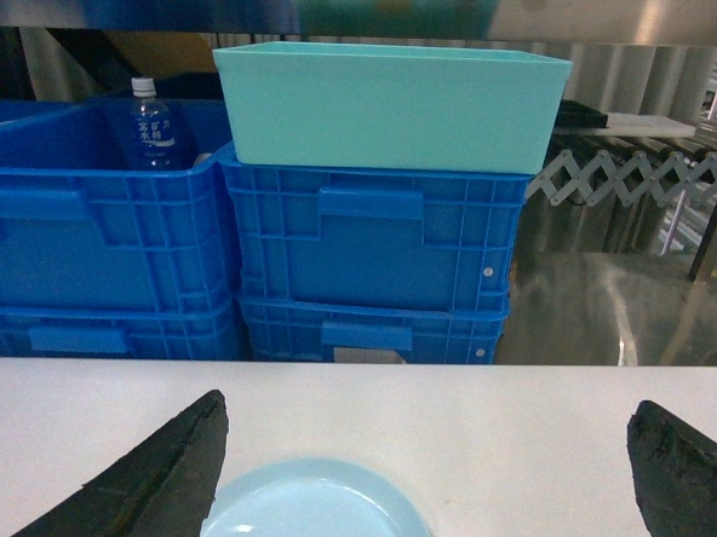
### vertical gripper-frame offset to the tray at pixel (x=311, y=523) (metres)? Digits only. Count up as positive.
-0.257

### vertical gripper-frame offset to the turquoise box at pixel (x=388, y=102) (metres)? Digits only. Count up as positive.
0.007

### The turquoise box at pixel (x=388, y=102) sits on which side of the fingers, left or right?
left

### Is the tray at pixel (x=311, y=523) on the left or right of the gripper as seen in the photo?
left

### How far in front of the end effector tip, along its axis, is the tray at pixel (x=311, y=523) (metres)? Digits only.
0.154

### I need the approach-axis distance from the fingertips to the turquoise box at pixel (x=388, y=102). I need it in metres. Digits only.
0.396

